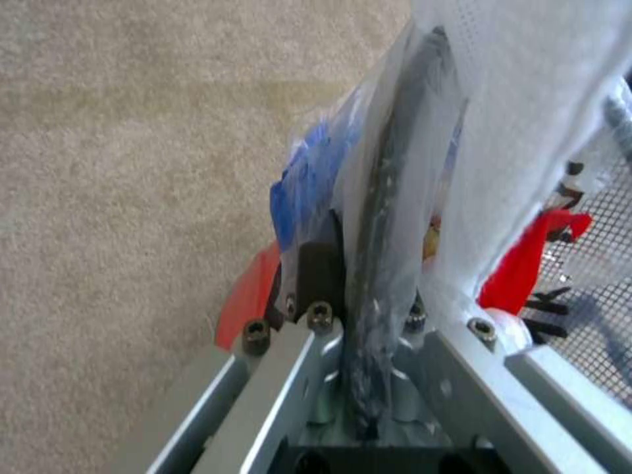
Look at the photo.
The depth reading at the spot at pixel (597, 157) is 16 centimetres.
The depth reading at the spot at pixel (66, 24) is 41 centimetres.
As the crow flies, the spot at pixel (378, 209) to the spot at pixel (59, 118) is 42 centimetres.
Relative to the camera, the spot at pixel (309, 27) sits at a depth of 66 centimetres.
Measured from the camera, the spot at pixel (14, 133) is 34 centimetres away.
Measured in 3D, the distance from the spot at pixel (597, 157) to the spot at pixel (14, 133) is 49 centimetres.
